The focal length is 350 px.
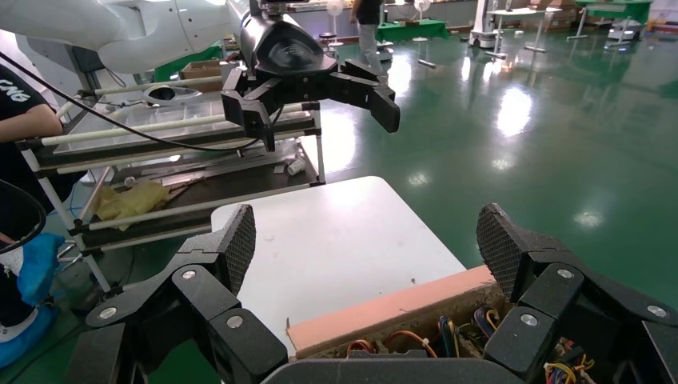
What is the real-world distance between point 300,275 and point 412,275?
0.28 m

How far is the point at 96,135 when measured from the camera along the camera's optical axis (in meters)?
1.29

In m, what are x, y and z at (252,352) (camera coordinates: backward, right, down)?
(-0.073, -0.019, 0.033)

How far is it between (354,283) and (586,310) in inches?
30.43

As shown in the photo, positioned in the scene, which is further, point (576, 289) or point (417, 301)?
point (417, 301)

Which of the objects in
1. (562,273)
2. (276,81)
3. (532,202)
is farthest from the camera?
(532,202)

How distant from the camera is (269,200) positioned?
1172mm

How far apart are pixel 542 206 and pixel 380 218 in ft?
5.31

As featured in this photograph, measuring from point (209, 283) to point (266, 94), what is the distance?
0.23m

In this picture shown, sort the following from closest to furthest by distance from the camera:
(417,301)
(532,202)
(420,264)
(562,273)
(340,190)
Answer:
1. (562,273)
2. (417,301)
3. (420,264)
4. (340,190)
5. (532,202)

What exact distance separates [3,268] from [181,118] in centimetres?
89.3

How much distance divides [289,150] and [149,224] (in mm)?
895

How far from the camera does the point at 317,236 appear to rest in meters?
1.00

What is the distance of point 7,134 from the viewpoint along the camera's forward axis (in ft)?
4.07

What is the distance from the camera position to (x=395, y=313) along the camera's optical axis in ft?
1.39

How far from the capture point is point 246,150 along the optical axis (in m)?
2.18

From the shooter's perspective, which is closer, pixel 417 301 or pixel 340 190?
pixel 417 301

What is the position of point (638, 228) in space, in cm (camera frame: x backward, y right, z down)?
(-199.8, 172.0, 18.9)

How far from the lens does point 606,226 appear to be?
2.02 m

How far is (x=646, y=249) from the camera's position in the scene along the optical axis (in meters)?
1.86

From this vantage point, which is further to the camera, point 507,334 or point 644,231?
point 644,231

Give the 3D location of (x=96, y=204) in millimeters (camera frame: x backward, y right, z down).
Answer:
(-1605, -1138, 40)

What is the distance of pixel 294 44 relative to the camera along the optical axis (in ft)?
1.12
